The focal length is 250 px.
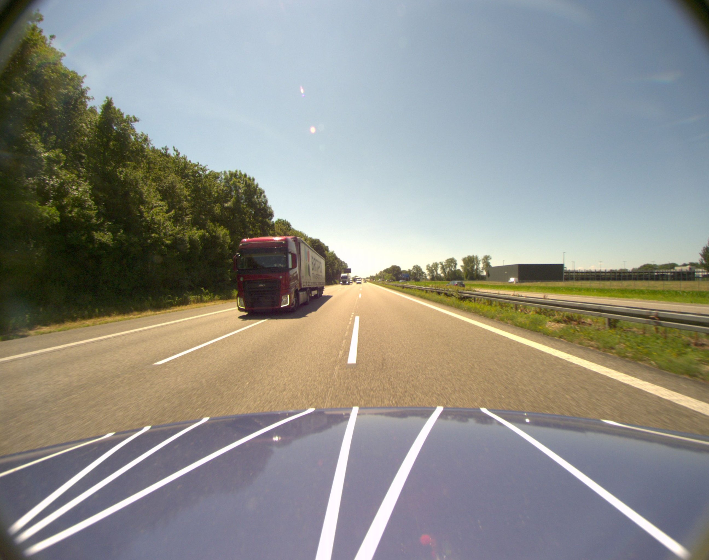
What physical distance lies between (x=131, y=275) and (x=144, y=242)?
233cm

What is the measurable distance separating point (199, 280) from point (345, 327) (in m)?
19.1

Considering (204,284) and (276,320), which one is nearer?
(276,320)

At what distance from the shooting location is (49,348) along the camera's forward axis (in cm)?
687

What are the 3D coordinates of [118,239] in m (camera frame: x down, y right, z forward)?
(-2.44, -13.47, 14.11)

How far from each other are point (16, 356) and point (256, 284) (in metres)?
6.64

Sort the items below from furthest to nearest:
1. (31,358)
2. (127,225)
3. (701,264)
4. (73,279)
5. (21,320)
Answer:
1. (701,264)
2. (127,225)
3. (73,279)
4. (21,320)
5. (31,358)

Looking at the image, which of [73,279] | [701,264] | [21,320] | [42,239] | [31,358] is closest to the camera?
[31,358]

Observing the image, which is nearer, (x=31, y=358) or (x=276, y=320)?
(x=31, y=358)

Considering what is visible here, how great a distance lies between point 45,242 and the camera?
1177 cm

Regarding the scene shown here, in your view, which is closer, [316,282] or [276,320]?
[276,320]

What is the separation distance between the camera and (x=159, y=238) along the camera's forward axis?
656 inches

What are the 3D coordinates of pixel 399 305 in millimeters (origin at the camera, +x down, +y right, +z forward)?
(1383, 2588, 14874)

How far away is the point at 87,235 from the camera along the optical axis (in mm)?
13098

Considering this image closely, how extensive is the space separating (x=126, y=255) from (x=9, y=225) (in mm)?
6811

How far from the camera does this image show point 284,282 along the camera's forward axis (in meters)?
11.3

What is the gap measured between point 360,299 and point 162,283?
49.8 ft

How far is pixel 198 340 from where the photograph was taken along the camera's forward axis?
743 cm

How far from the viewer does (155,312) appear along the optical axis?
14.5 metres

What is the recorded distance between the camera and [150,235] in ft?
58.5

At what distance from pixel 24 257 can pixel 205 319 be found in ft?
24.4

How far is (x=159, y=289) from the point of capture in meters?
18.5

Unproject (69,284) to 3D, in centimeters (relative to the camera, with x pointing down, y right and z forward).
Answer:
(11, -1489, 1294)
